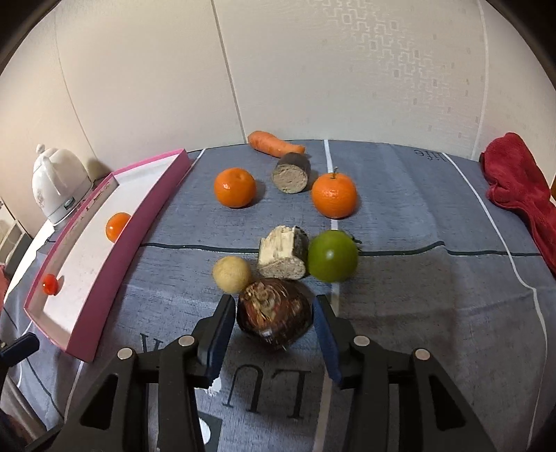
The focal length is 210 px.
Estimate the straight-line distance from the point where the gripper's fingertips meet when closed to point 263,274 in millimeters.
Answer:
19

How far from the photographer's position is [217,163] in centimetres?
28.2

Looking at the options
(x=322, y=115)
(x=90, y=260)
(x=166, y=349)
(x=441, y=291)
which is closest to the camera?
(x=166, y=349)

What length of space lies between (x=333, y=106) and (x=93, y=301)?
35.4 centimetres

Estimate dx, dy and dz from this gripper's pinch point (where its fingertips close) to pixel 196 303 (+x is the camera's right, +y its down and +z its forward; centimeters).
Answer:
(-5.7, 0.7, 1.4)

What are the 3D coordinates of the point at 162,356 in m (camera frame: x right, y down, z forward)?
(-0.041, 0.043, 0.064)

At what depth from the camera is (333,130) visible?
0.272 metres

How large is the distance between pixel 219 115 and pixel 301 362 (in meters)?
0.333

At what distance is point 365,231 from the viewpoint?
163 mm

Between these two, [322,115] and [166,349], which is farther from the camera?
[322,115]

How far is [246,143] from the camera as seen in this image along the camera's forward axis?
31.7 centimetres

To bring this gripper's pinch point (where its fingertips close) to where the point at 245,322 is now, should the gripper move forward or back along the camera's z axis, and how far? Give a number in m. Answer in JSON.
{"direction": "back", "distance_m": 0.018}

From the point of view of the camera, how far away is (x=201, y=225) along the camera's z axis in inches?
7.78

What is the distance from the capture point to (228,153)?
0.979 ft

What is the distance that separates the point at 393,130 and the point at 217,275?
0.997 ft

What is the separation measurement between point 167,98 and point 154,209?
0.206 meters

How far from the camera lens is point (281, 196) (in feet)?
0.688

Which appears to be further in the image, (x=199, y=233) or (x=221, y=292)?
(x=199, y=233)

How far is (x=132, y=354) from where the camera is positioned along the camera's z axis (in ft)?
0.200

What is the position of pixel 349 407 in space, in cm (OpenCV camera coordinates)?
(4.2, 9.0, 8.5)

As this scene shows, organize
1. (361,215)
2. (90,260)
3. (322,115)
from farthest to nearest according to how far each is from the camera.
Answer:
(322,115), (90,260), (361,215)

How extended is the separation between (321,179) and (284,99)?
17.2cm

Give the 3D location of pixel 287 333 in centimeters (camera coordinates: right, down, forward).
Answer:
(0.7, 4.8, 10.5)

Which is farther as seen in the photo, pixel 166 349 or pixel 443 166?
pixel 443 166

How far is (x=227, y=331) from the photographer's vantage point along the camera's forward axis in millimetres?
96

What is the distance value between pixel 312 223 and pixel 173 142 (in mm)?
308

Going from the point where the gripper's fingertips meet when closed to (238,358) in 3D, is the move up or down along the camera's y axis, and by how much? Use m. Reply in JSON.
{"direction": "down", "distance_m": 0.034}
